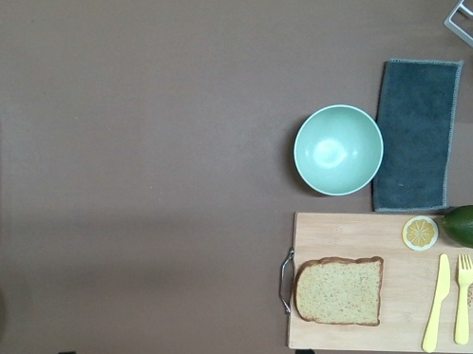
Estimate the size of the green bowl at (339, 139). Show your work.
Real span ≈ 13.6 cm
Opposite edges: (338, 104), (338, 195)
Apparent span = 195 - 104 = 91 px
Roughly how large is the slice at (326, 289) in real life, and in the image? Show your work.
Real span ≈ 14.5 cm
Opposite edges: (295, 288), (379, 291)
Apparent span = √((379 - 295)² + (291 - 288)²) = 84 px
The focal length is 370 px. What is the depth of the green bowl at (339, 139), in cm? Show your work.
Distance = focal length × real span / apparent span = 370 × 13.6 / 91 = 55.3 cm
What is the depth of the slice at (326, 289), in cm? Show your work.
Distance = focal length × real span / apparent span = 370 × 14.5 / 84 = 63.9 cm
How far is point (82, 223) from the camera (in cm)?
61.7
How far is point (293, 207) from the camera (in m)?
0.612
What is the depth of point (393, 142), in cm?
59.3
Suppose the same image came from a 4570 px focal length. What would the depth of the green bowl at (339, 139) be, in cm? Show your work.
Distance = focal length × real span / apparent span = 4570 × 13.6 / 91 = 683.0 cm
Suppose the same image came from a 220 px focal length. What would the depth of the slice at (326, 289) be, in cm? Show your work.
Distance = focal length × real span / apparent span = 220 × 14.5 / 84 = 38.0 cm
